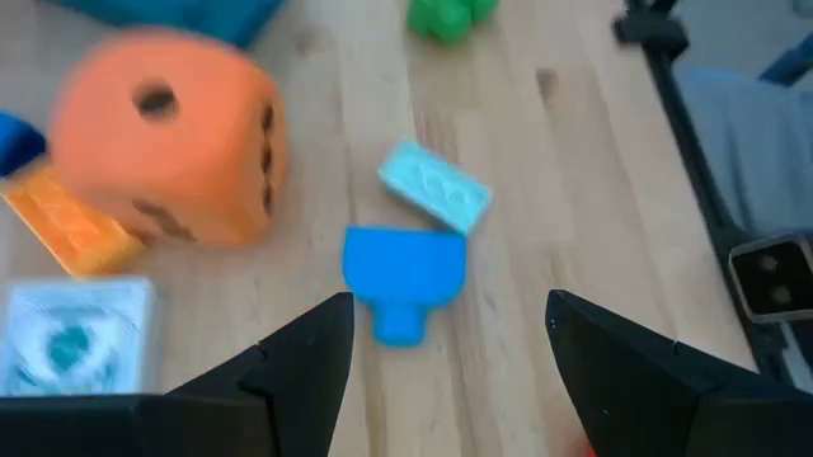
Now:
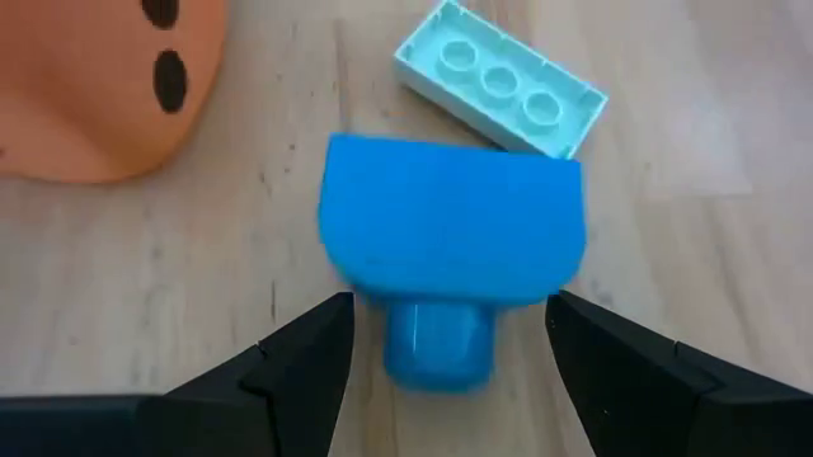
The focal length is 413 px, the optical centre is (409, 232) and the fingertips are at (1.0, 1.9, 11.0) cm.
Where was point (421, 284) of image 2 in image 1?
[390, 298]
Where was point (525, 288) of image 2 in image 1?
[435, 298]
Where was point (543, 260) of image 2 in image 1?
[444, 285]
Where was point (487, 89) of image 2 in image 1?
[428, 190]
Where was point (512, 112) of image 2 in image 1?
[442, 203]
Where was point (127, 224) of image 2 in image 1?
[241, 268]
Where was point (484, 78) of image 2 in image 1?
[427, 184]
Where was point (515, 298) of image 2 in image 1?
[431, 303]
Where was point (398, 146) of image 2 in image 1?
[381, 233]
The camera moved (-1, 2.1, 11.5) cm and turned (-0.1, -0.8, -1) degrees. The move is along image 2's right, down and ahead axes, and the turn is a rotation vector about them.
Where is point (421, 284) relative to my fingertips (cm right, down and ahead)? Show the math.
Same point in image 1: (390, 298)
Lens distortion: small, but the shift is too small to rely on once the turn is undone
Depth by eye ≈ 8.9 cm
Right of the camera = (x − centre x) × depth / focal length = (421 − 409) × 8.9 / 413 = 0.3 cm
Down from the camera = (y − centre y) × depth / focal length = (284 − 232) × 8.9 / 413 = 1.1 cm
Offset = (right, down, depth) − fingertips = (0.3, 1.1, 8.9) − (1.0, 1.9, 11.0) = (-0.7, -0.8, -2.1) cm
Between the fingers? maybe
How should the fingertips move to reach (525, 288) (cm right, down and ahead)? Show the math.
Same point in image 1: (435, 298)
Lens distortion: small
With the camera's turn undone = (435, 298) rotated by (0.1, 0.8, 1) degrees = (440, 298)
Shift in x = 440 − 525 = -85 px
Pixels from centre = 440 − 409 = 31 px
Depth = (focal length × move right − pixels from centre × move ahead) / shift = (413 × (-1) − 31 × 11.5) / (-85) = (-413 − 356.5) / (-85) = -769.5 / (-85) = 9.1 cm
Right of the camera = (x − centre x) × depth / focal length = (525 − 409) × 9.1 / 413 = 2.6 cm
Down from the camera = (y − centre y) × depth / focal length = (288 − 232) × 9.1 / 413 = 1.2 cm
Offset = (right, down, depth) − fingertips = (2.6, 1.2, 9.1) − (1.0, 1.9, 11.0) = (1.6, -0.7, -1.9) cm
Between the fingers? maybe
